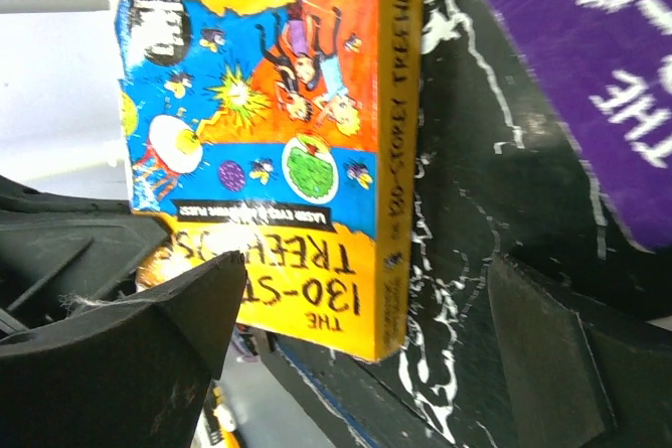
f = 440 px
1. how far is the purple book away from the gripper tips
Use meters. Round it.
Roughly 0.10 m
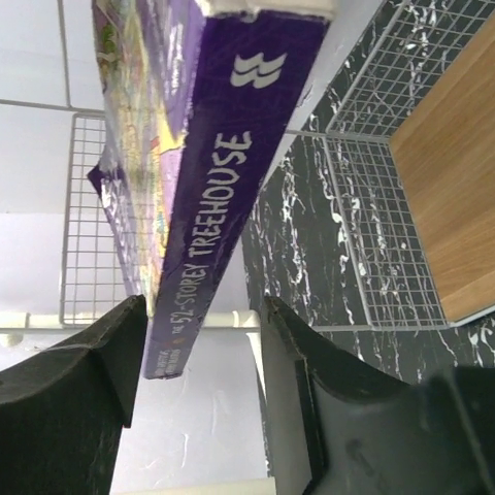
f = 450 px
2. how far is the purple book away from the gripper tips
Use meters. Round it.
Roughly 0.09 m
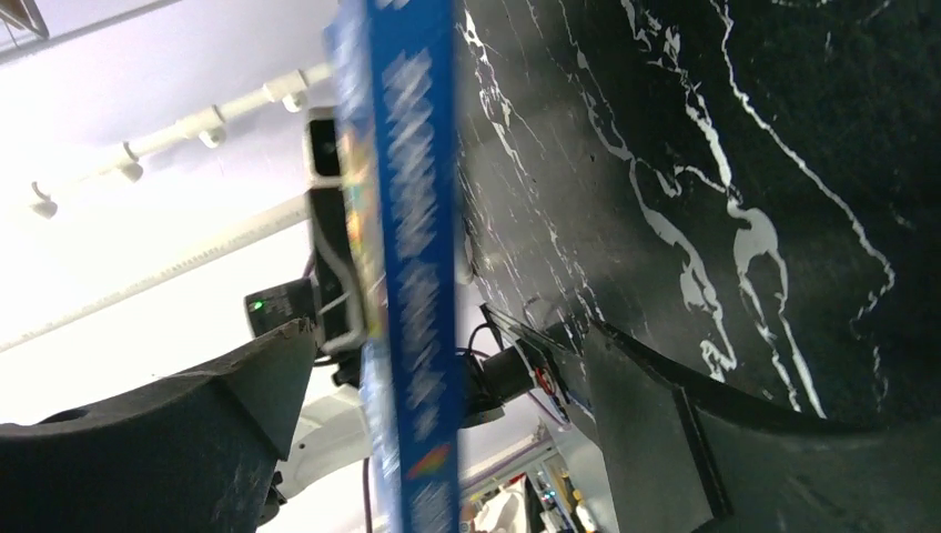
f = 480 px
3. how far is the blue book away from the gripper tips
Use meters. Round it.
Roughly 0.08 m
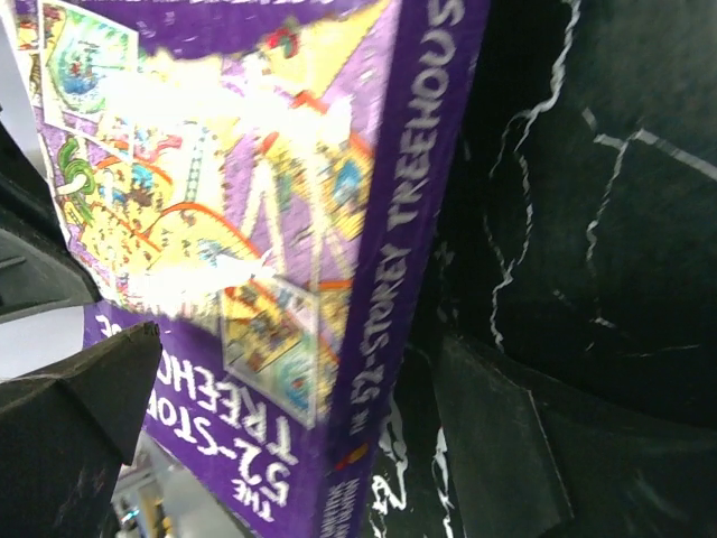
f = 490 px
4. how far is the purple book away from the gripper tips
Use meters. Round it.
Roughly 0.07 m
